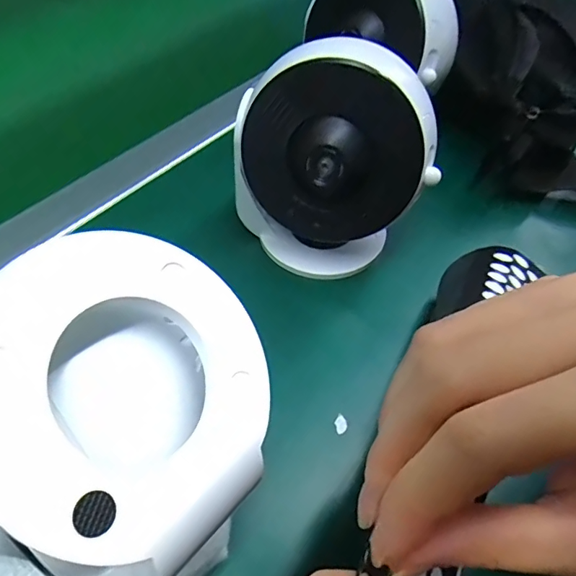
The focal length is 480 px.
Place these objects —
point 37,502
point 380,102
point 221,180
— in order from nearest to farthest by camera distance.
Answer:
point 37,502, point 380,102, point 221,180

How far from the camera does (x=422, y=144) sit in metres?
0.245

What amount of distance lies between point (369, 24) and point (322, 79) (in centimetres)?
12.9

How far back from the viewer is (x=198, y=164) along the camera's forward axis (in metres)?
0.308

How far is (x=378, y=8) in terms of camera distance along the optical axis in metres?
0.322

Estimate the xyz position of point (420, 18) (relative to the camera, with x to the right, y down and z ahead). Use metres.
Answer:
(0.083, -0.169, 0.303)

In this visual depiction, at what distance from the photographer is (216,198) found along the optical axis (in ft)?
1.037

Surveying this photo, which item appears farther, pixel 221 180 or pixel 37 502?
pixel 221 180

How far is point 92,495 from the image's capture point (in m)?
0.114

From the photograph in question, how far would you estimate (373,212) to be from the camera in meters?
0.262

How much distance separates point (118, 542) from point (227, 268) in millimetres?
220

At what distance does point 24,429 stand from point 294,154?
0.192m

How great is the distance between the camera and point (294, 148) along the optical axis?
10.12 inches

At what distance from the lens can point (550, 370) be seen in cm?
10.9

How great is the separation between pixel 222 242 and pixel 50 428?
0.219 m

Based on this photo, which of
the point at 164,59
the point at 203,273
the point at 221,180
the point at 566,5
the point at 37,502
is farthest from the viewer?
the point at 164,59

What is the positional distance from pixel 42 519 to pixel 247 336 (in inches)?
2.95

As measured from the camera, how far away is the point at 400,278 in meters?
0.313

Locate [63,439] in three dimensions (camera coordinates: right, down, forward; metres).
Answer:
(-0.053, 0.036, 0.114)

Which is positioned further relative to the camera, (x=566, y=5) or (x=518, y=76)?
(x=566, y=5)

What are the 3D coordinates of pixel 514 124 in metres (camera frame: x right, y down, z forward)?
(0.153, -0.110, 0.327)

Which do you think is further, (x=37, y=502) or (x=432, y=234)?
(x=432, y=234)
